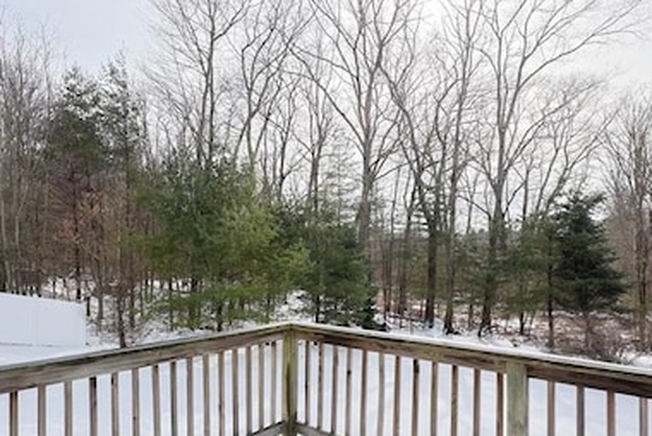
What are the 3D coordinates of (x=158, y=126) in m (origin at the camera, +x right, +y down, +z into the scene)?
(-5.21, -2.81, 15.96)

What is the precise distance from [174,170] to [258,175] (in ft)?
5.57

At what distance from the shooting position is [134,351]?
252 centimetres

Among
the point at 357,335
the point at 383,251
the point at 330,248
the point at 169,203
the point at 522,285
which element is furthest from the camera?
the point at 383,251

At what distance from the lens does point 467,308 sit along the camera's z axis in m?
17.1

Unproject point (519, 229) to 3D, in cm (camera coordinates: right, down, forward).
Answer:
(544, 38, 1515)

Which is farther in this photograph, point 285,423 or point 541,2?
point 541,2

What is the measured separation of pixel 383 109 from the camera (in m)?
16.0

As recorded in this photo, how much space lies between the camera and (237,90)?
15.7m

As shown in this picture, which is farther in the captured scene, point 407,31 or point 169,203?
point 407,31

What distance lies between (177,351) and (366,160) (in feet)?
41.6

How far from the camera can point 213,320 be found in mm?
9765

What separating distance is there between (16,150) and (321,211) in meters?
9.58

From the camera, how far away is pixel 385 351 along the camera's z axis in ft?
9.81

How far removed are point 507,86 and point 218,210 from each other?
10401mm

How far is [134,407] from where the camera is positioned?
8.08ft

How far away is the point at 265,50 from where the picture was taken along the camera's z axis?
611 inches

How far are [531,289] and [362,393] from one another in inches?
486

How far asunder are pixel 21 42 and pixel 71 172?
12.8ft

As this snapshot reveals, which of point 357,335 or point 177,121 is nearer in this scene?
point 357,335

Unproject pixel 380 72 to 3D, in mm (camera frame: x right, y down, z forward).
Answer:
(1520, -4158, 15666)

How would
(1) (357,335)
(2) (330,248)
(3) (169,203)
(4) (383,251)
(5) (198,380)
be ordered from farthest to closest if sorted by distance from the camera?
(4) (383,251)
(2) (330,248)
(3) (169,203)
(5) (198,380)
(1) (357,335)

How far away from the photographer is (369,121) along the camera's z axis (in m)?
15.5
